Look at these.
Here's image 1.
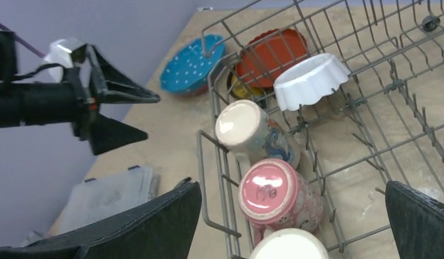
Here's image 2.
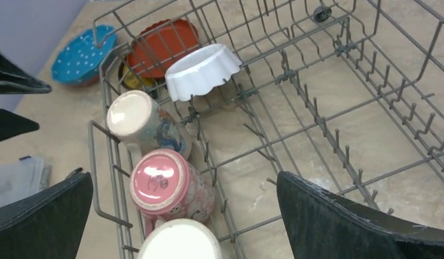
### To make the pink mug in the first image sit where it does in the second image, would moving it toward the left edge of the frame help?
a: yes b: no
a

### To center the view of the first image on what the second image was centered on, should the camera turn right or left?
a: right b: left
a

